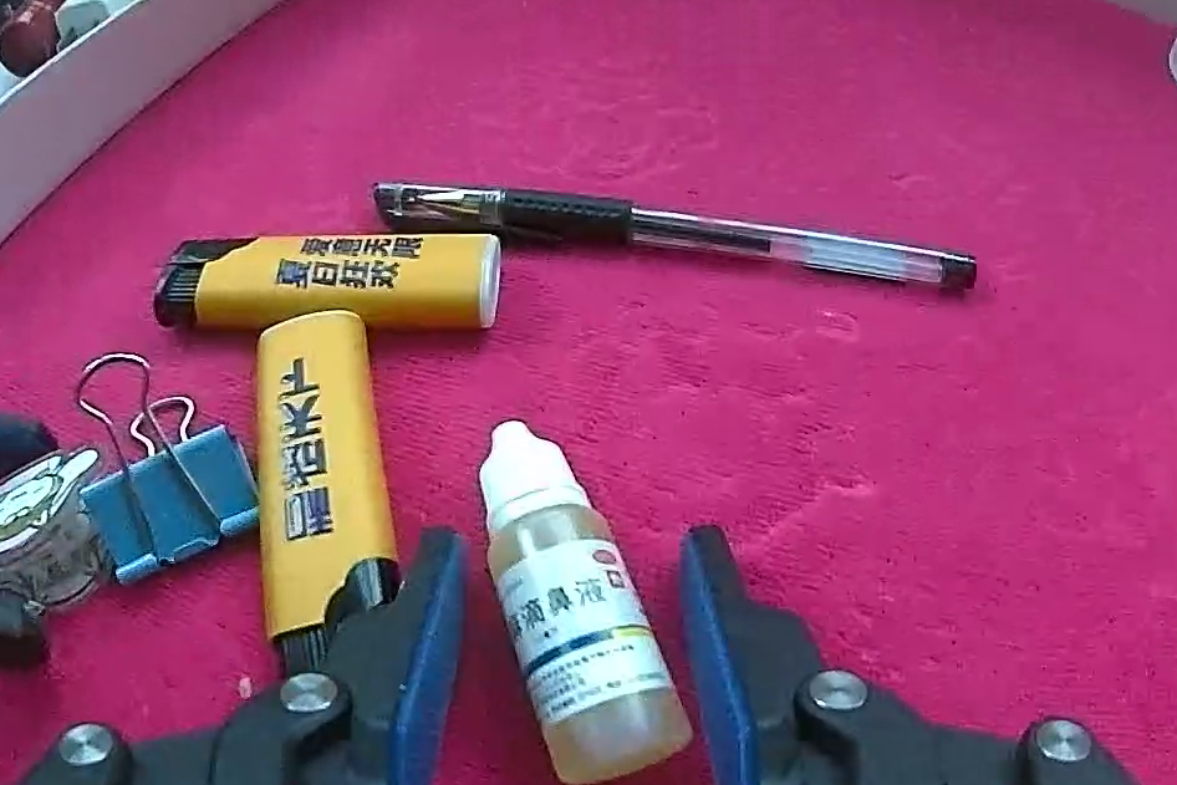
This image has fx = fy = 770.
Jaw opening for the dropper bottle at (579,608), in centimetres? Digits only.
1.9
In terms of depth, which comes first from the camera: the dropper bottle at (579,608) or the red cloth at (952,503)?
dropper bottle
